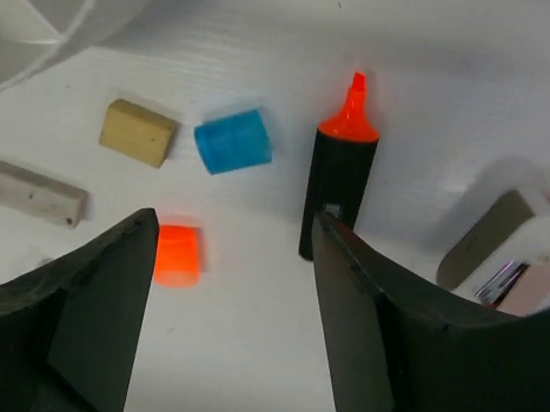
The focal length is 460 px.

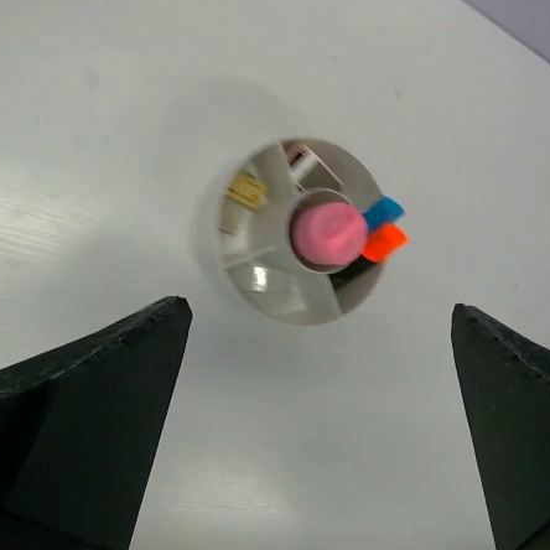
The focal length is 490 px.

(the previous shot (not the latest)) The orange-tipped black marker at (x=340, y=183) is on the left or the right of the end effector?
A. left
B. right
B. right
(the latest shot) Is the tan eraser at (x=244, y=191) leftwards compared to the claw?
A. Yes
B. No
A. Yes
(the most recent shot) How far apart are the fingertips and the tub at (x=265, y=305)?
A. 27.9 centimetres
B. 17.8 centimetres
A. 27.9 centimetres
